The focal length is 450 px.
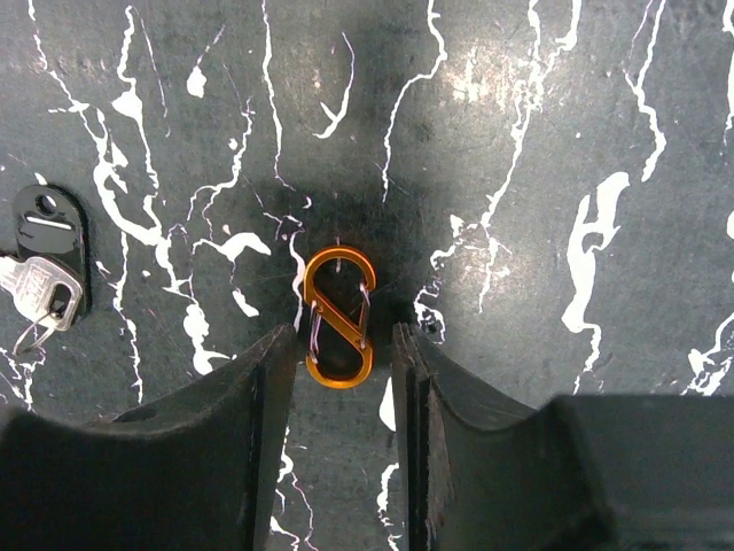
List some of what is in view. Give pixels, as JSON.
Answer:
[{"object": "orange keyring", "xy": [338, 318]}]

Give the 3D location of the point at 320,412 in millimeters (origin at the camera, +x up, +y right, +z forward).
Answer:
(-49, -18, 167)

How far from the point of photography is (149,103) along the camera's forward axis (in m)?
0.13

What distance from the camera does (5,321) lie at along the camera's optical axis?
6.15 inches

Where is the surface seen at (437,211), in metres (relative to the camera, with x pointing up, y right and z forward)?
(0.020, 0.021, 0.135)

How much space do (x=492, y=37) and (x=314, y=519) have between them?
0.19 meters

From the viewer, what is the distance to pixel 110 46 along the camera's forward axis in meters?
0.12

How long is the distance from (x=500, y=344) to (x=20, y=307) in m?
0.16

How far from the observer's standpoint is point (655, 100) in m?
0.12

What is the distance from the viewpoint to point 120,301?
15.1cm

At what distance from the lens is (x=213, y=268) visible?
14.5 centimetres

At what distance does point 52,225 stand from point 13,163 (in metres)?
0.02

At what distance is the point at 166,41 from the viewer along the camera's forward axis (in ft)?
0.39

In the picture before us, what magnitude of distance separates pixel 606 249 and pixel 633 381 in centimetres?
5.2

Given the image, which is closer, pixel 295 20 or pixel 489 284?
pixel 295 20

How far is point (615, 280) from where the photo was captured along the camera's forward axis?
0.14 m

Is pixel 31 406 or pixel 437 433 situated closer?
pixel 437 433
